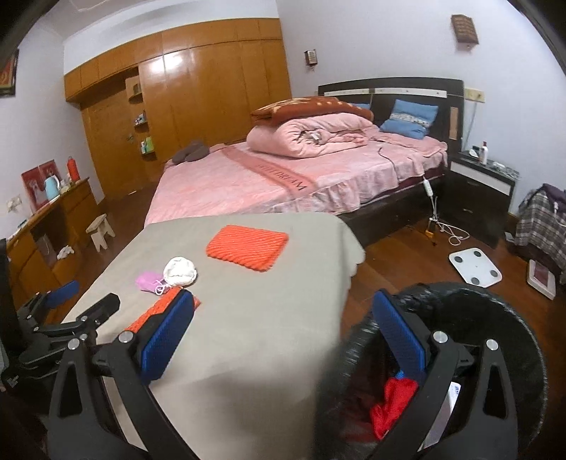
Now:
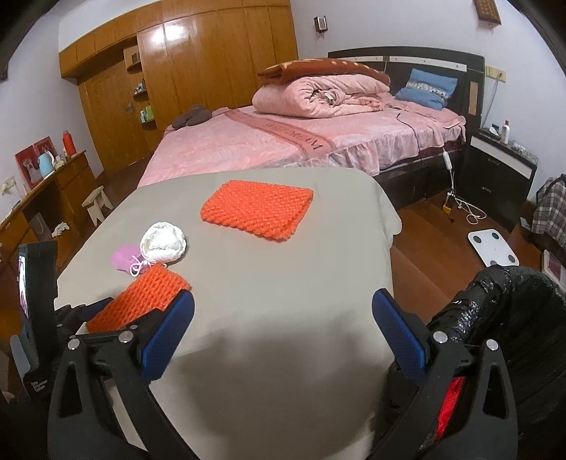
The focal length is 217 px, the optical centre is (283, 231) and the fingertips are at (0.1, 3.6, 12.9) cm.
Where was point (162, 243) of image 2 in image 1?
[179, 272]
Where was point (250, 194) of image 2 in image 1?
[242, 236]
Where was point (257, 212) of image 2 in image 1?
[247, 251]
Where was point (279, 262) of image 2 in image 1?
[261, 286]
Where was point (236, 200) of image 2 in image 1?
[232, 241]
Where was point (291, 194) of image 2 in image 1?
[271, 237]
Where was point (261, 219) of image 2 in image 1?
[249, 256]
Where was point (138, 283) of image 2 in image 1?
[162, 300]
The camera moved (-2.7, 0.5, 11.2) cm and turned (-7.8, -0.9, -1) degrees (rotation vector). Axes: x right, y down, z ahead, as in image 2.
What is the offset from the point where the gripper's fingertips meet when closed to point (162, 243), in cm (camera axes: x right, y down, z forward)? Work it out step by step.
Match in image 1: (179, 272)
Lens distortion: large, but it mostly cancels out here
Corrected for the turn = (179, 272) rotated by (7.8, 0.9, 1) degrees = (184, 240)
Parallax in x = 184 − 162 = 22 px
Pixels from centre = 184 − 283 = -99 px
Depth = (focal length × move right − pixels from centre × move ahead) / parallax = (217 × (-2.7) − (-99) × 11.2) / 22 = (-585.9 − (-1108.8)) / 22 = 522.9 / 22 = 23.8 cm
Right of the camera ≈ -15.0 cm
Down from the camera ≈ 1.4 cm
Offset = (right, down, depth) − fingertips = (-15.0, 1.4, 23.8) − (0.1, 3.6, 12.9) = (-15.1, -2.2, 10.9) cm
Between the fingers? no
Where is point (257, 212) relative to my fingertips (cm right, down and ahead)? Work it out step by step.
Match in image 1: (247, 251)
Lens distortion: small
Corrected for the turn = (247, 251) rotated by (7.8, 0.9, 1) degrees = (251, 221)
Parallax in y = 221 − 212 = 9 px, too small to triangulate
Estimated depth ≈ 26.9 cm
Right of the camera = (x − centre x) × depth / focal length = (257 − 283) × 26.9 / 217 = -3.2 cm
Down from the camera = (y − centre y) × depth / focal length = (212 − 231) × 26.9 / 217 = -2.4 cm
Offset = (right, down, depth) − fingertips = (-3.2, -2.4, 26.9) − (0.1, 3.6, 12.9) = (-3.3, -6.0, 14.0) cm
Between the fingers? no
